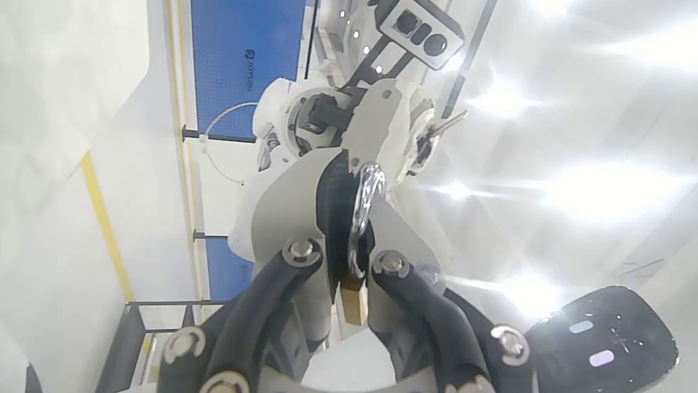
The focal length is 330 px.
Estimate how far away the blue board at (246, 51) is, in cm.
286.7
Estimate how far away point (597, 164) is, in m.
2.817
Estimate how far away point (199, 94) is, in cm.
307.4
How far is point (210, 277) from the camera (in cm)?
421.3
